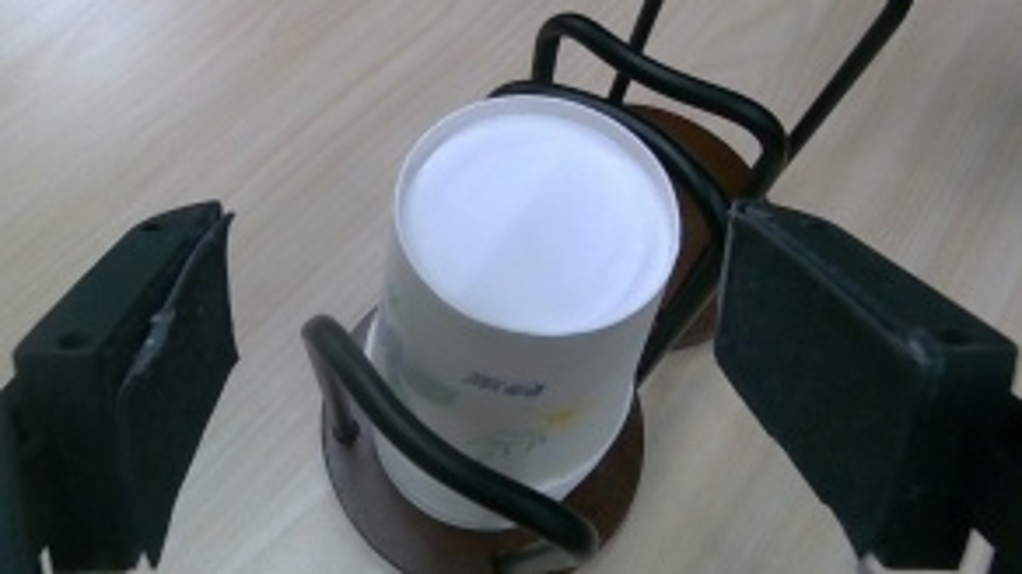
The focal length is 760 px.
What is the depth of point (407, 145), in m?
0.326
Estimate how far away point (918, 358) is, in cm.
6.5
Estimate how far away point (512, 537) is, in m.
0.232
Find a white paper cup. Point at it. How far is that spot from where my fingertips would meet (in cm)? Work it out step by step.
Where the fingertips would meet: at (467, 250), depth ≈ 11.4 cm
White paper cup: at (533, 211), depth ≈ 14.2 cm
Forward = object depth - fingertip depth = 14.2 - 11.4 = 2.8 cm
Right of the fingertips ≈ 1.5 cm
Down from the fingertips ≈ -0.5 cm
Distance = √(forward² + right² + down²) = √(2.8² + 1.5² + (-0.5)²) = 3.2 cm
